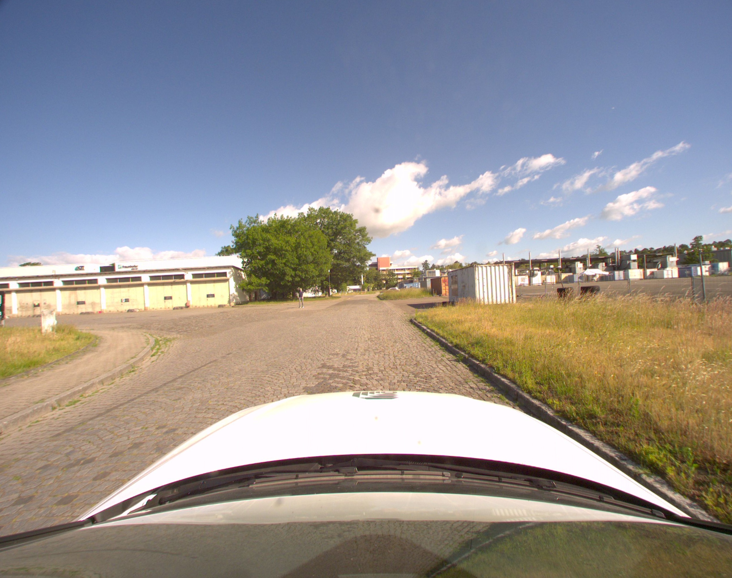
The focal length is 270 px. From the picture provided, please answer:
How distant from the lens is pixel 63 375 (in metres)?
5.62

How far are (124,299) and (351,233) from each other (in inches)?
1362

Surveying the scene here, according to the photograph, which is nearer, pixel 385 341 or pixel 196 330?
pixel 385 341

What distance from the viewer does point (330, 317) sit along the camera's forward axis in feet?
49.9

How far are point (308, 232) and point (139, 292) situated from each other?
25010 mm

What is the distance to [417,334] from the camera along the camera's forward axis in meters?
9.01

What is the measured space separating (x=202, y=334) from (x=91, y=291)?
41722 millimetres

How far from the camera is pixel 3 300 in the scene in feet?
50.3

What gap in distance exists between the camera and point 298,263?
124ft

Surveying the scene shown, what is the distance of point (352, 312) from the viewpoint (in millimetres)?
18206

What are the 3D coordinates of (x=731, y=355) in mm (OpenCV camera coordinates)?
(4747, 884, 3605)

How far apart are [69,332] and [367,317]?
11736 millimetres

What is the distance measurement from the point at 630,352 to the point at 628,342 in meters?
1.13

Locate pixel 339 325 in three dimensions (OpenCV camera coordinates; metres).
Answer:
(-1.35, 1.60, 11.71)

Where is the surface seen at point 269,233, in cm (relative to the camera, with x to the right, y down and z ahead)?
(-1547, -813, 4167)

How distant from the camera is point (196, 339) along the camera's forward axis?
10430 millimetres

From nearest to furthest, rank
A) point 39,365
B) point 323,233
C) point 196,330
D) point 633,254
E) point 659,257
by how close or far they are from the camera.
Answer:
point 39,365 < point 196,330 < point 323,233 < point 633,254 < point 659,257

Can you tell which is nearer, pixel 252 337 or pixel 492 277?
pixel 252 337

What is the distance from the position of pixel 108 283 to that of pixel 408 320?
4751 centimetres

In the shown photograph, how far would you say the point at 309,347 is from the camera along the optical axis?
24.3ft

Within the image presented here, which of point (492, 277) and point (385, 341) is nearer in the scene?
point (385, 341)

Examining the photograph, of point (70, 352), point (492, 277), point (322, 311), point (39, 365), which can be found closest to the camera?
point (39, 365)

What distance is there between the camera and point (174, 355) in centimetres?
780
